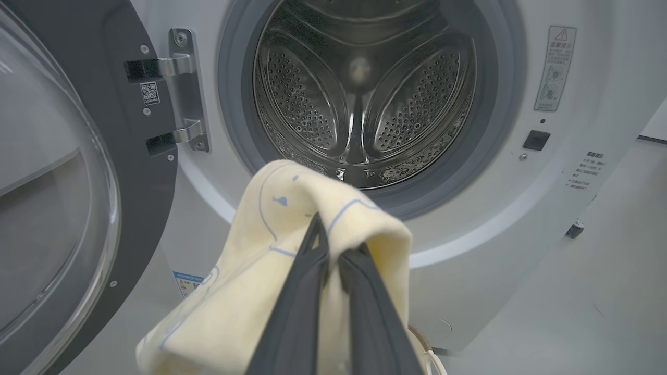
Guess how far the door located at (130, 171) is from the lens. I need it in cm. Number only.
24.0
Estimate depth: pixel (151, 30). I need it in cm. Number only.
22.3
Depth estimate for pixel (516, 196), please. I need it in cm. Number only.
31.5
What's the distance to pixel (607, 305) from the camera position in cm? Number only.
64.8
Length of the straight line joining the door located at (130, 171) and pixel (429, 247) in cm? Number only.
37.6
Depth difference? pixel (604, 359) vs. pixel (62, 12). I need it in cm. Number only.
36.8
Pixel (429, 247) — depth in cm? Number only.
37.7
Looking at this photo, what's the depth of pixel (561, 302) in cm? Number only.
64.5
